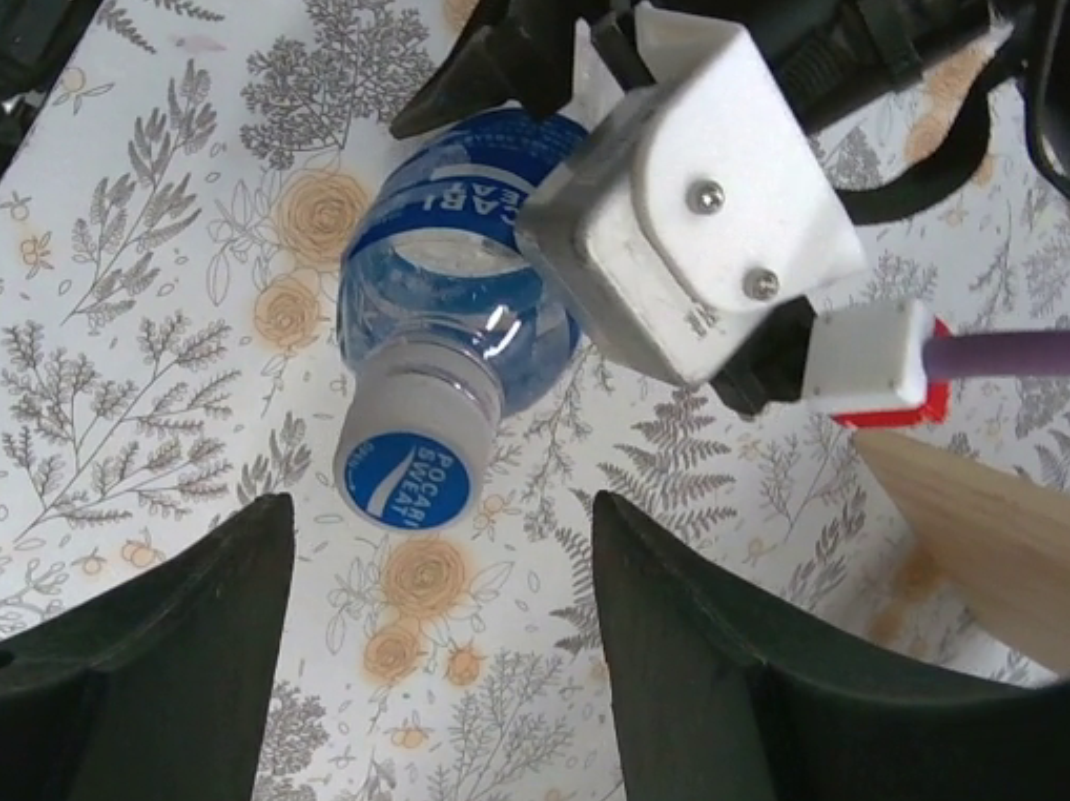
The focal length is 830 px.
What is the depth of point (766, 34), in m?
0.179
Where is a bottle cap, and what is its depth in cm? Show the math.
Pixel: (421, 425)
Endpoints: (392, 529), (444, 345)
Size in the image = sqrt((444 - 392)^2 + (529 - 345)^2) = 191 px
Physical size ≈ 3.8 cm
Depth = focal length * physical size / size in the image = 830 * 3.8 / 191 = 16.5 cm
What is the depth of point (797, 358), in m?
0.151
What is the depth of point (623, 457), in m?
0.410
